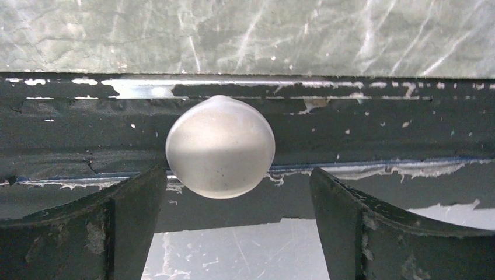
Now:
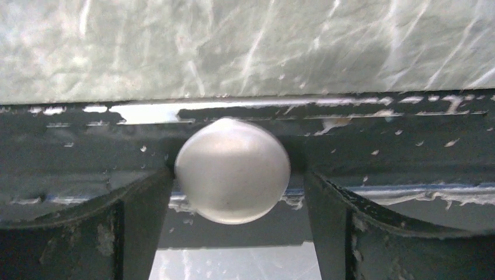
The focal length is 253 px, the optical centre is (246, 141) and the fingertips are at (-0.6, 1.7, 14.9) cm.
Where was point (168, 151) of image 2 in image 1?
[159, 128]
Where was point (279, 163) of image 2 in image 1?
[268, 142]
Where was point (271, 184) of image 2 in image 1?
[260, 162]
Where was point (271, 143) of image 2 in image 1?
[261, 121]
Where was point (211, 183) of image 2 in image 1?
[202, 162]
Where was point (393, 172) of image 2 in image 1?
[361, 150]
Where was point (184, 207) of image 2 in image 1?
[171, 185]
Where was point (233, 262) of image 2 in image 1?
[214, 243]
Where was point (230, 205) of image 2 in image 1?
[219, 184]
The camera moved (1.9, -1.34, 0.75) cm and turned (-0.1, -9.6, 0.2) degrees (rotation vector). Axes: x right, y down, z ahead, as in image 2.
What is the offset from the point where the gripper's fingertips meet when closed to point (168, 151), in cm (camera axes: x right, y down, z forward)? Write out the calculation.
Match in image 1: (159, 128)
Lens distortion: small
Without the rotation = (159, 128) rotated by (0.1, 9.6, -0.2) degrees = (204, 128)
Disparity in x = 204 - 168 = 36 px
Pixels from centre = 204 - 246 = -42 px
Depth = (focal length · move right - pixels from centre · move ahead) / disparity = (253 · 1.9 - (-42) · 0.75) / 36 = (480.7 - (-31.5)) / 36 = 512.2 / 36 = 14.2 cm
Right of the camera = (x - centre x) · depth / focal length = (168 - 246) · 14.2 / 253 = -4.4 cm
Down from the camera = (y - centre y) · depth / focal length = (151 - 141) · 14.2 / 253 = 0.6 cm
From the fingertips = (right, down, depth) - fingertips = (-4.4, 0.6, 14.2) - (-0.6, 1.7, 14.9) = (-3.8, -1.1, -0.7) cm
Between the fingers? maybe
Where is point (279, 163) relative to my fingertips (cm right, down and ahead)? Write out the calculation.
Match in image 1: (268, 142)
Lens distortion: small
Without the rotation = (268, 142) rotated by (0.1, 9.6, -0.2) degrees = (312, 141)
Disparity in x = 312 - 279 = 33 px
Pixels from centre = 312 - 246 = 66 px
Depth = (focal length · move right - pixels from centre · move ahead) / disparity = (253 · 1.9 - 66 · 0.75) / 33 = (480.7 - 49.5) / 33 = 431.2 / 33 = 13.1 cm
Right of the camera = (x - centre x) · depth / focal length = (279 - 246) · 13.1 / 253 = 1.7 cm
Down from the camera = (y - centre y) · depth / focal length = (163 - 141) · 13.1 / 253 = 1.1 cm
From the fingertips = (right, down, depth) - fingertips = (1.7, 1.1, 13.1) - (-0.6, 1.7, 14.9) = (2.3, -0.6, -1.8) cm
Between the fingers? no
